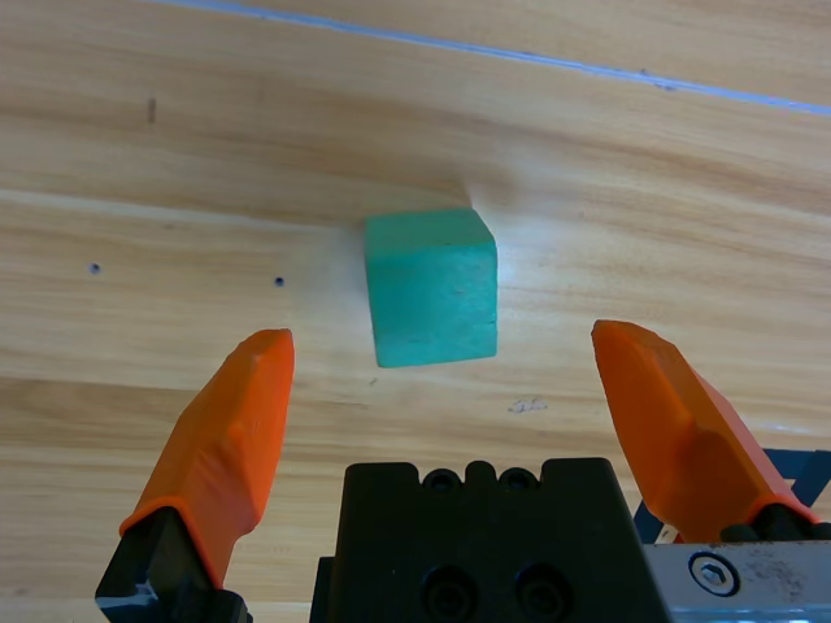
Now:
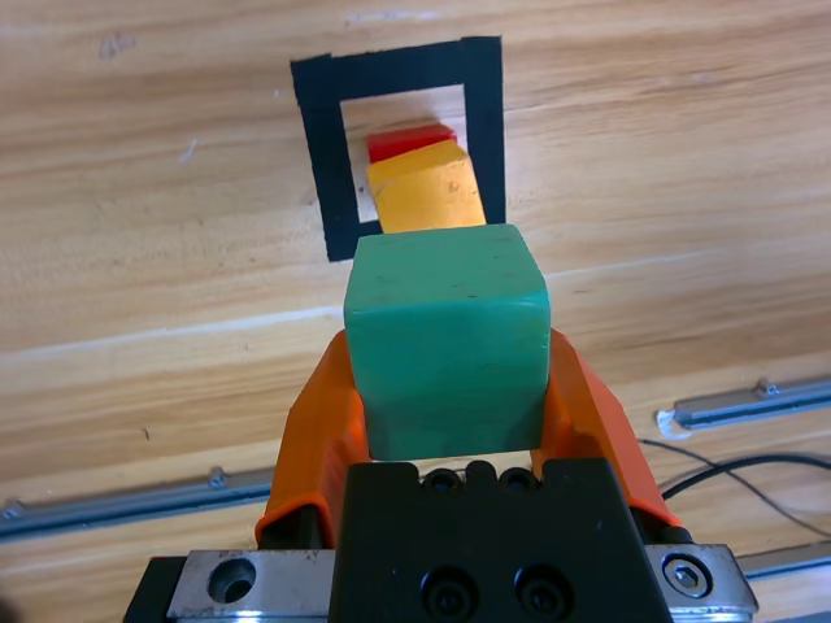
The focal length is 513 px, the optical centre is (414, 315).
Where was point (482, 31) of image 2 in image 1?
out of view
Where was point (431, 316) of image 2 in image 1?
moved
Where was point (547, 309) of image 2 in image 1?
moved
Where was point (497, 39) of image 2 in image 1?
out of view
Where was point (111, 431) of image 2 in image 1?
out of view
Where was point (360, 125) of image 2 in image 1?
hidden
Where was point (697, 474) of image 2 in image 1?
out of view
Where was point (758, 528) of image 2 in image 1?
out of view
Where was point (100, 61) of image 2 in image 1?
[506, 414]
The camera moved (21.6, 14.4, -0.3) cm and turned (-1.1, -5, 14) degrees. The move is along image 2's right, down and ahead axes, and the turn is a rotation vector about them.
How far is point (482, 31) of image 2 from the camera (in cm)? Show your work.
Match in image 1: out of view, so can't triangulate
Depth by eye ≈ 24.5 cm
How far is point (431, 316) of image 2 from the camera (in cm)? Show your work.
Match in image 1: it moved, so can't triangulate
Depth by eye ≈ 10.3 cm
